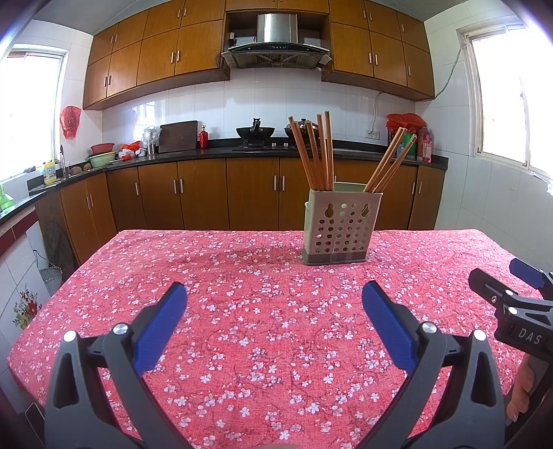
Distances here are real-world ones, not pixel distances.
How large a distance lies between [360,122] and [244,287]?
7.060ft

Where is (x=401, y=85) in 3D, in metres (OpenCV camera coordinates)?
(1.170, -1.302, 1.382)

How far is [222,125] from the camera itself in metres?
1.874

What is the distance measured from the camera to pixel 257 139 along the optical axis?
1.616 meters

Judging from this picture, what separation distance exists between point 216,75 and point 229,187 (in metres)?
1.086

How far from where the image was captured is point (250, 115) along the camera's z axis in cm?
184.8

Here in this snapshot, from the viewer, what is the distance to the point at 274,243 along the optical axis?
46.6 cm

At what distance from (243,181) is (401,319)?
4.968ft

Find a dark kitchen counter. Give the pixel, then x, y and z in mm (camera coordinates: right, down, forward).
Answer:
(207, 153), at (-493, -525, 1438)

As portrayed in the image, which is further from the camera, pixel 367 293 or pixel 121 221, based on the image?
pixel 121 221

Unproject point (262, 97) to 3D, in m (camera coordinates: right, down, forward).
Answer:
(-0.119, -1.233, 1.784)

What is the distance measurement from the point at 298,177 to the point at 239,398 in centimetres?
146.7

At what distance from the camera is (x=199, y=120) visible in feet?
6.044

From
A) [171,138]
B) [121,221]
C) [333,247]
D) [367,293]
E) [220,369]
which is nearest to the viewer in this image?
[367,293]

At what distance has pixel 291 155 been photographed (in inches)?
57.04

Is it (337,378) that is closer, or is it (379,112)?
(337,378)

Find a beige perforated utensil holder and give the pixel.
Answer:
[340,226]

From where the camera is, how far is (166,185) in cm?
150.0

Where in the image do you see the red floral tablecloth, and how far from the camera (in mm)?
(242,311), 279 mm

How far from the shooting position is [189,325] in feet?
0.797
